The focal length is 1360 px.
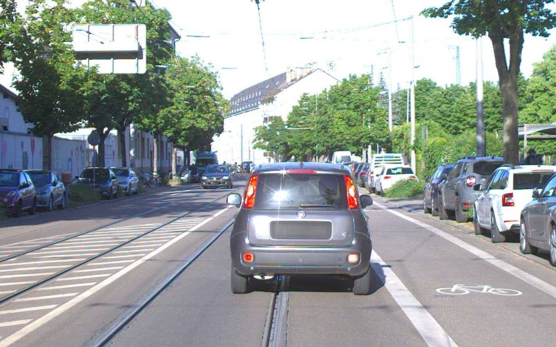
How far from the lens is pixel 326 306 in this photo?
1452 cm

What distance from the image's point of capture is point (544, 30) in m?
32.0

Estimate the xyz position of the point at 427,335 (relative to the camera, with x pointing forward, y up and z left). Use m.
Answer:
(12.06, -1.43, -1.33)

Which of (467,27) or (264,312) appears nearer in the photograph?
(264,312)

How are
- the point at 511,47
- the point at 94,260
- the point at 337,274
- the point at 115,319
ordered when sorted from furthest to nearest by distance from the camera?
the point at 511,47 → the point at 94,260 → the point at 337,274 → the point at 115,319

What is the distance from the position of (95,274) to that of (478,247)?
8512 millimetres

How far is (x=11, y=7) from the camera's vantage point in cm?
3971

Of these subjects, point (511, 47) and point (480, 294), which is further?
point (511, 47)

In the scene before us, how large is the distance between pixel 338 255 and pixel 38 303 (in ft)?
10.8

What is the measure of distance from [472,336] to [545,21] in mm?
18796

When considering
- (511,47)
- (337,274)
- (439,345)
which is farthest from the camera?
(511,47)

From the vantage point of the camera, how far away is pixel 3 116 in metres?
55.5

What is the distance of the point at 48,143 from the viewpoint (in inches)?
2538

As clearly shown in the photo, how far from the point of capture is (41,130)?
64.8 meters

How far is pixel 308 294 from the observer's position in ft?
51.1

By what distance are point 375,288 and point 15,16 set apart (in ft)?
89.7

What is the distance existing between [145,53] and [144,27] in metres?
1.06

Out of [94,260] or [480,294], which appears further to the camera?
[94,260]

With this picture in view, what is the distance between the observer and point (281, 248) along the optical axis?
1475 centimetres

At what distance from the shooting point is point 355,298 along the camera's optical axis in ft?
50.0

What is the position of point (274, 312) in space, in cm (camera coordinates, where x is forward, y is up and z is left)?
(1364, -138, 4)

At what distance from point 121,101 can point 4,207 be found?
87.7ft

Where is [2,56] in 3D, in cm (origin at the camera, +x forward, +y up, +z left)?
(4013, 341, 807)
